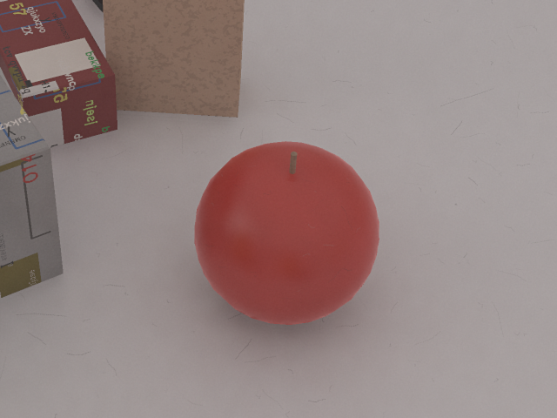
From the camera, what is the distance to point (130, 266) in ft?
1.82

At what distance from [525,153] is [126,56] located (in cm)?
20.4

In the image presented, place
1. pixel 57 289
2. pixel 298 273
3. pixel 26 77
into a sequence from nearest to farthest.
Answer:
1. pixel 298 273
2. pixel 57 289
3. pixel 26 77

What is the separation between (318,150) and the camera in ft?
1.70

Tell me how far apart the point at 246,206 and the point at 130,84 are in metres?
0.15

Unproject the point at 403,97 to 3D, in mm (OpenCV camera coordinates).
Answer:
(65, -58, 646)

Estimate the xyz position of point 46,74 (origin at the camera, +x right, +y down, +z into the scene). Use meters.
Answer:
(-0.110, -0.064, 0.586)

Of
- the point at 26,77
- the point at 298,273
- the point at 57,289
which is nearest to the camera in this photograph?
the point at 298,273

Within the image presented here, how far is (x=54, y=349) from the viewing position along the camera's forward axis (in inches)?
20.53

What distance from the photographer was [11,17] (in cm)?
61.4

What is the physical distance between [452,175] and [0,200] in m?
0.23

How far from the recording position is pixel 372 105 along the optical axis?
2.100 ft

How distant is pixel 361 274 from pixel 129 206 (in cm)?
13.0

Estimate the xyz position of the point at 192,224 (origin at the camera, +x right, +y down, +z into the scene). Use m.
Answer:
(-0.040, 0.007, 0.575)

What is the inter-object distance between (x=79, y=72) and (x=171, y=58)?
0.147 feet

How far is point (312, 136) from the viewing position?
0.62 m

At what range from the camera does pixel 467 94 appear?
65.1cm

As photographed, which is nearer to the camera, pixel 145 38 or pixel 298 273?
pixel 298 273

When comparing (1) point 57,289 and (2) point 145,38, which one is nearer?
(1) point 57,289

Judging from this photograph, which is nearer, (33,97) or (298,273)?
(298,273)

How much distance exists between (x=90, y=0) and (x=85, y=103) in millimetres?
114

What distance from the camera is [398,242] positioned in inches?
22.63

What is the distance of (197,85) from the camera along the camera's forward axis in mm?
612
